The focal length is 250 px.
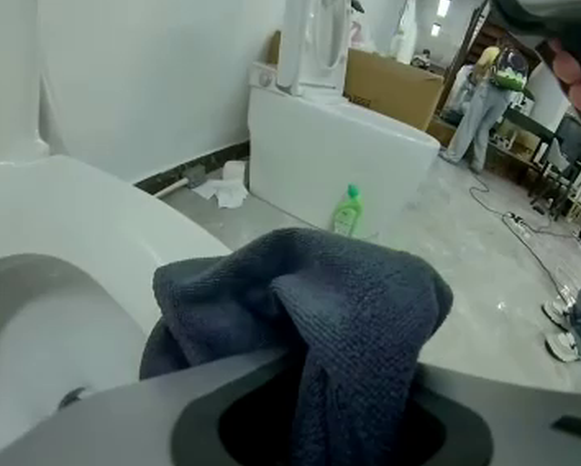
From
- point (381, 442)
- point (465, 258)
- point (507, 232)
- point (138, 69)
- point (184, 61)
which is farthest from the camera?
point (507, 232)

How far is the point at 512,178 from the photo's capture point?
2.620 meters

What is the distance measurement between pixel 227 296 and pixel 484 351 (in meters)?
0.825

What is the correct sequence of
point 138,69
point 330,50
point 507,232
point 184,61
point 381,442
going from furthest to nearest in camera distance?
point 507,232 → point 330,50 → point 184,61 → point 138,69 → point 381,442

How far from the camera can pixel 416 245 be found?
95.6 centimetres

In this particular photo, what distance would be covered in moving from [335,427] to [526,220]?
2477 mm

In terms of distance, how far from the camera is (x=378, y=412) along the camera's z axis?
0.225 ft

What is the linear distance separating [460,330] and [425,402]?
78.1 centimetres

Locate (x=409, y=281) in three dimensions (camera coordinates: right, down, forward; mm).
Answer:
(44, 18, 85)

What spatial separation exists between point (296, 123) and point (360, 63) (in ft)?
1.564

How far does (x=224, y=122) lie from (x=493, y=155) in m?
3.494

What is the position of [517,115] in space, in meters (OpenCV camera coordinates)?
(2.963, -1.580, 2.287)

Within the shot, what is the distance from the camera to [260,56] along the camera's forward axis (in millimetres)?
1022

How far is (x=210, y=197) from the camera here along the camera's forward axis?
3.098 ft

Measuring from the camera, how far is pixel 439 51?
11.932 feet

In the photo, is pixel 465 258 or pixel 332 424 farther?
pixel 465 258

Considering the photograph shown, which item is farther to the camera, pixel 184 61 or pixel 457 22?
pixel 457 22

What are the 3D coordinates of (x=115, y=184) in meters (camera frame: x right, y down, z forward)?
(-0.156, -0.042, 0.200)

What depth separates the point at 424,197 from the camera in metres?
1.383

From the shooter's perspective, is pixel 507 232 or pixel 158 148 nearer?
pixel 158 148

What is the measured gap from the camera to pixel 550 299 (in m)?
0.806

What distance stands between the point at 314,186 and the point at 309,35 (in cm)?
48.1

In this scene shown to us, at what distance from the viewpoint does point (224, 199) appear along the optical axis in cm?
92.8
